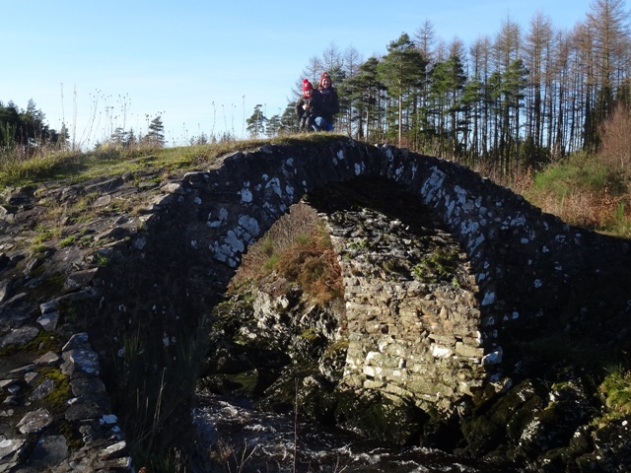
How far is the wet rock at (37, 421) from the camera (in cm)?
326.7
